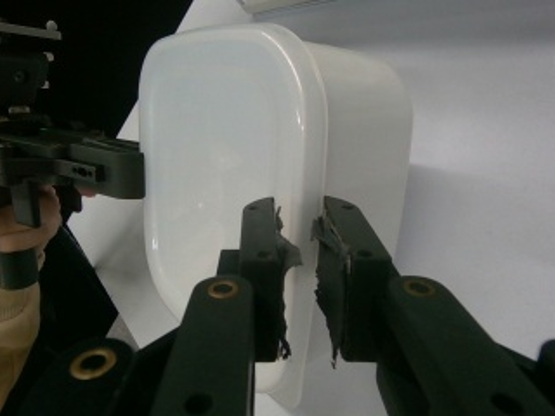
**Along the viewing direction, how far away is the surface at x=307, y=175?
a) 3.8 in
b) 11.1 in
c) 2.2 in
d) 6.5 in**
a) 3.8 in

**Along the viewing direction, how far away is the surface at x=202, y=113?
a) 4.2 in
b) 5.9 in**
b) 5.9 in

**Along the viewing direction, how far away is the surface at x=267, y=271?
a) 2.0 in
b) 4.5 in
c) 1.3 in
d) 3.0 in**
d) 3.0 in

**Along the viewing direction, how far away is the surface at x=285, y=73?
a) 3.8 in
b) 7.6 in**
a) 3.8 in

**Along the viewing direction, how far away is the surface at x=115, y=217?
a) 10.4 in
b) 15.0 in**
b) 15.0 in

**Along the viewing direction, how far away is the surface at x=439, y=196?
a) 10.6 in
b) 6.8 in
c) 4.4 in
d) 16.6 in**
b) 6.8 in

